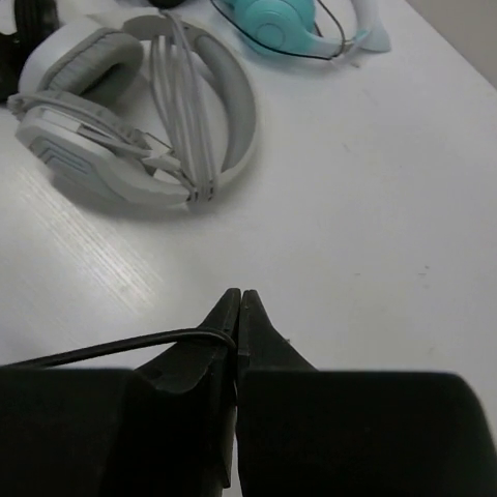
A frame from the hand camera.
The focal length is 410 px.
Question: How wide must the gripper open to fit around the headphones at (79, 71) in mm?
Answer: 203

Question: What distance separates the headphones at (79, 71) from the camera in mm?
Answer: 332

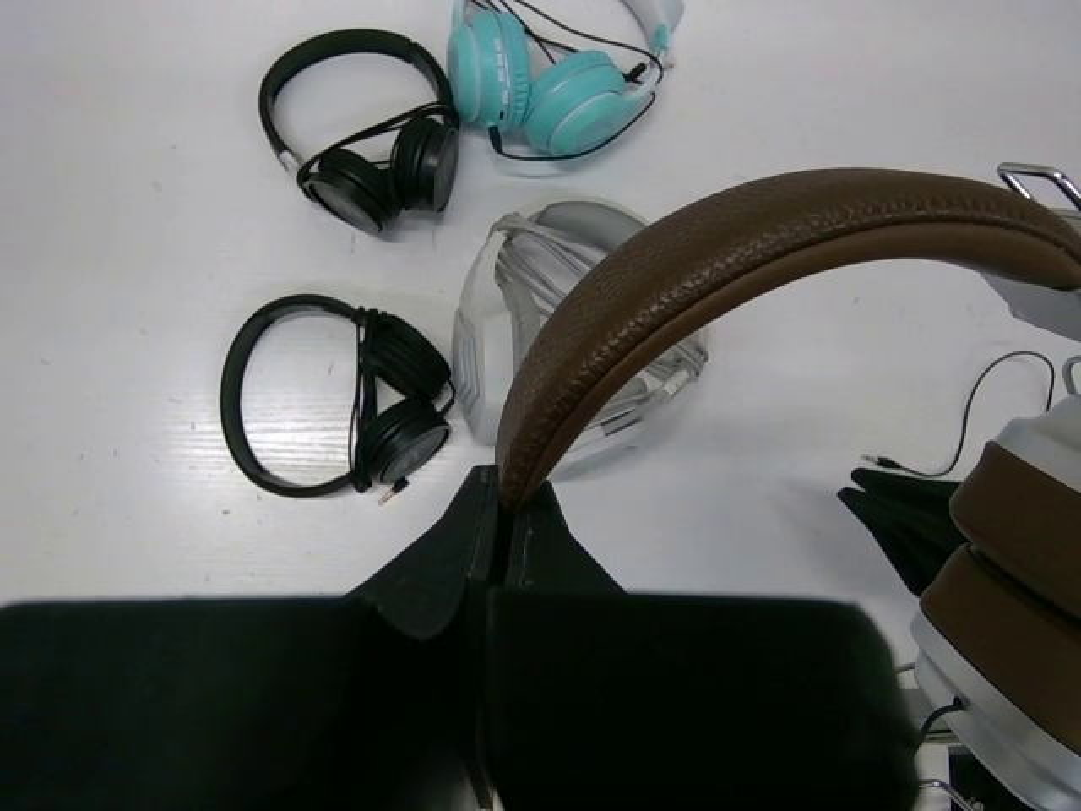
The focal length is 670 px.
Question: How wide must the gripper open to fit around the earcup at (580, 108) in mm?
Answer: 87

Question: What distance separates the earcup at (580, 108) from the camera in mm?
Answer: 497

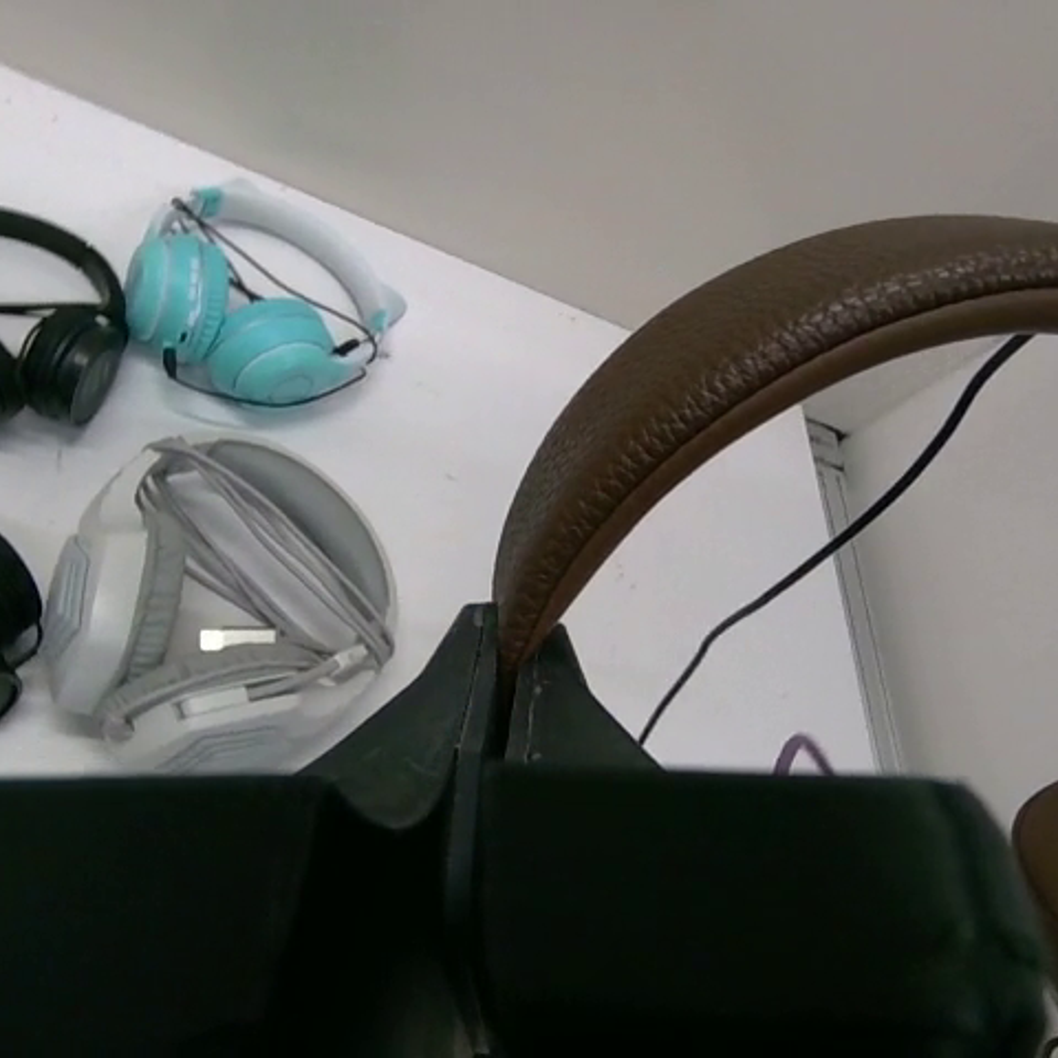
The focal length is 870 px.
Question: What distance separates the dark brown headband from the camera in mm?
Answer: 104

